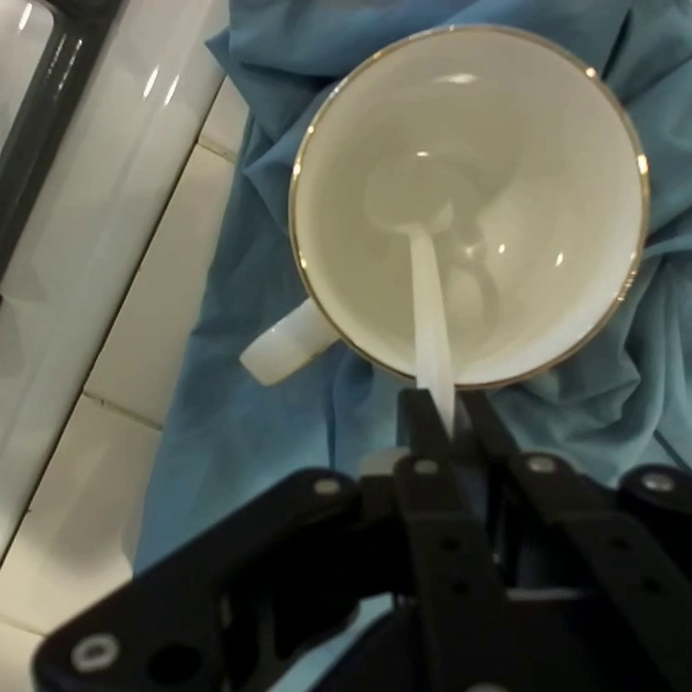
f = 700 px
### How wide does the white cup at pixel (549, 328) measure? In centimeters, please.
9.3

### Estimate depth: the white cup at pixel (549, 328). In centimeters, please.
19.6

